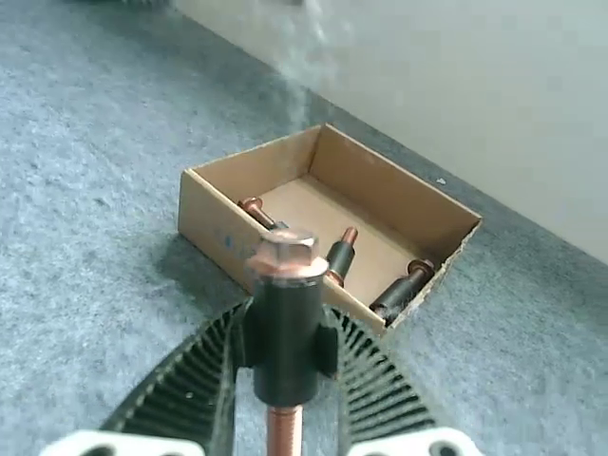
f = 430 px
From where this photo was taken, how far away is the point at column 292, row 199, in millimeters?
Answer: Roughly 350 mm from the viewpoint.
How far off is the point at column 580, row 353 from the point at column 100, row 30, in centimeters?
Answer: Looks like 58.9 cm.
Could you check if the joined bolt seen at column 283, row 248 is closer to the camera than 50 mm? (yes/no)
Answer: no
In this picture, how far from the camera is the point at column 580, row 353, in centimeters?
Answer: The point at column 580, row 353 sits about 30.4 cm away.
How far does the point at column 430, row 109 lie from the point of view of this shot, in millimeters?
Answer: I'd estimate 464 mm.
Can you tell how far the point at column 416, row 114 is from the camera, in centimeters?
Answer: Its depth is about 47.5 cm.
